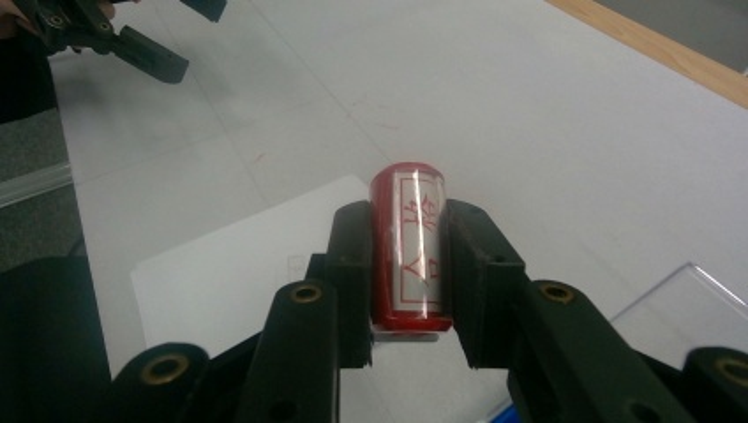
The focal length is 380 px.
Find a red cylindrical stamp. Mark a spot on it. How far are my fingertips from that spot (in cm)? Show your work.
Where the fingertips would meet: pixel (403, 233), depth ≈ 11.2 cm
Red cylindrical stamp: pixel (408, 200), depth ≈ 9.7 cm
Ahead = object depth − fingertip depth = 9.7 − 11.2 = -1.5 cm
Right of the fingertips ≈ 0.0 cm
Down from the fingertips ≈ -0.9 cm
Straight-line distance = √(ahead² + right² + down²) = √((-1.5)² + 0.0² + (-0.9)²) = 1.7 cm
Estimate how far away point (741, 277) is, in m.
0.229
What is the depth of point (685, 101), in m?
0.335
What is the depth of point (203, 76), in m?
0.334
